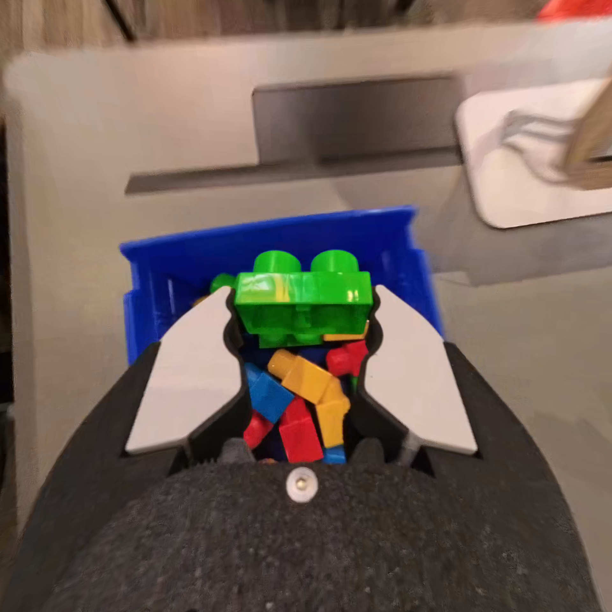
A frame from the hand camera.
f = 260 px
What is the depth value of the green two-stud block at (303, 299)?
(1) 19.2 cm
(2) 32.0 cm
(3) 11.5 cm
Answer: 3
Work out how far the point at (444, 389) is from the camera's viewpoint.
(1) 7.2 cm
(2) 14.7 cm
Answer: 1
How far is the point at (260, 437) from where the picture was taken?
(1) 42.1 cm
(2) 22.8 cm
(3) 77.7 cm
(4) 143.6 cm
Answer: 2
